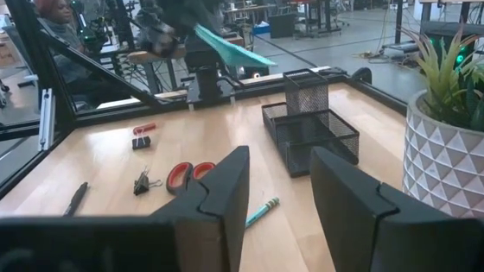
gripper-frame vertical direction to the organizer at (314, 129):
down
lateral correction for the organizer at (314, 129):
89 millimeters right
